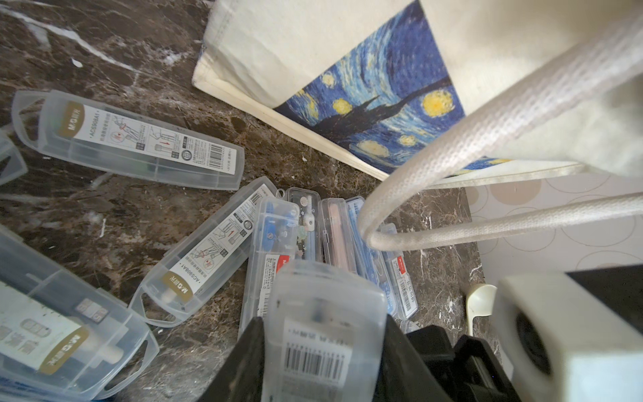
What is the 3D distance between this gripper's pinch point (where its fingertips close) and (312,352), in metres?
0.026

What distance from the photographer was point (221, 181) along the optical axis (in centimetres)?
19.7

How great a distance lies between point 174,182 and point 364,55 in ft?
0.545

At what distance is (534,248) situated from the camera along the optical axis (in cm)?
55.1

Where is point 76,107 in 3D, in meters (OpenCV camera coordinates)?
(-0.160, -0.058, 0.148)

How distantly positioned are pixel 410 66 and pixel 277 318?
15.1 centimetres

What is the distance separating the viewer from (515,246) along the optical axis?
580mm

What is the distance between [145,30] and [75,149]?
0.128m

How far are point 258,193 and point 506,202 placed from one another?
2.248ft

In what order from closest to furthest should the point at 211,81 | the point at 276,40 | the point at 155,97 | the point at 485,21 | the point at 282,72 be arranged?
1. the point at 485,21
2. the point at 276,40
3. the point at 282,72
4. the point at 155,97
5. the point at 211,81

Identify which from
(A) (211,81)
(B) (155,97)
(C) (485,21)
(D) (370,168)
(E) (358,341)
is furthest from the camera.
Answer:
(D) (370,168)

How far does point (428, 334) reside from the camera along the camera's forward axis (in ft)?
0.452

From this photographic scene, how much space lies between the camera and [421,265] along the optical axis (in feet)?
1.301

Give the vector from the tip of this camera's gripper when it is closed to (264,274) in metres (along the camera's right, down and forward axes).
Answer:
(-0.046, 0.007, 0.092)

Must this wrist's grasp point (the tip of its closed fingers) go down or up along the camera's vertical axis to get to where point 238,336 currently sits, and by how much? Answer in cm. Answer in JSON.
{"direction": "down", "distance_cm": 5.1}

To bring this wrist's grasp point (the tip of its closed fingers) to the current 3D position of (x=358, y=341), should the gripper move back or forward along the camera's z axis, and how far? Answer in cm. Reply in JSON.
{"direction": "back", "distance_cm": 2.4}

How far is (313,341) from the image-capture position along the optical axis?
0.229 ft

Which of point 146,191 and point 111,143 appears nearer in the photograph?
point 111,143

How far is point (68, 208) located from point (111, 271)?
0.048 metres

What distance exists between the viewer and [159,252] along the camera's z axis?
17.3cm

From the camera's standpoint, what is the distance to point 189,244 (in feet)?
0.562

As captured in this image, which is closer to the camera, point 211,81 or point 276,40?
point 276,40

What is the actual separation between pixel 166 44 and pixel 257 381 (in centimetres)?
26.8

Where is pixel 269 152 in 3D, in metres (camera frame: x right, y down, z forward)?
(-0.056, -0.051, 0.254)

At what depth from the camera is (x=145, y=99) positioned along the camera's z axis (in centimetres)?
19.0

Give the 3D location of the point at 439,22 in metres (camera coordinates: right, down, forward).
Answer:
(0.061, -0.085, 0.114)

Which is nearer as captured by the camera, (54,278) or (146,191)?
(54,278)
